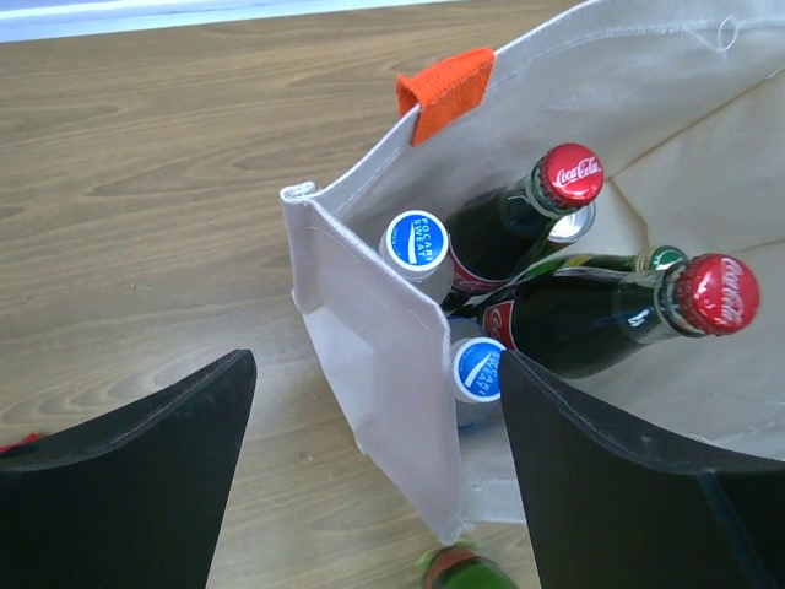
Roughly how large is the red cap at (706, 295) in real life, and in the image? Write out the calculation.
Real size ~ 2.6 cm
Endpoints: (676, 295), (759, 295)
Apparent size = 759 - 676 = 83 px
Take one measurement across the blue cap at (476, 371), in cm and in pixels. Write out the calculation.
Real size ~ 2.9 cm
Endpoints: (474, 401), (480, 337)
Apparent size = sqrt((480 - 474)**2 + (401 - 337)**2) = 64 px
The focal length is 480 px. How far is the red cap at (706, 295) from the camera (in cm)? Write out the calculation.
Distance = focal length * real size / apparent size = 480 * 2.6 / 83 = 15.0 cm
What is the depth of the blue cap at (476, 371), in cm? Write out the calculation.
Distance = focal length * real size / apparent size = 480 * 2.9 / 64 = 21.8 cm
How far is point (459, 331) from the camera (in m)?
0.259
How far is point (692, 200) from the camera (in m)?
0.368
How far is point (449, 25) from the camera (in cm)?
47.8
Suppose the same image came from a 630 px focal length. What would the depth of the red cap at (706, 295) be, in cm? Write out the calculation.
Distance = focal length * real size / apparent size = 630 * 2.6 / 83 = 19.7 cm
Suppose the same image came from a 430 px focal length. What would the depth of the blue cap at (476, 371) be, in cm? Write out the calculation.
Distance = focal length * real size / apparent size = 430 * 2.9 / 64 = 19.5 cm
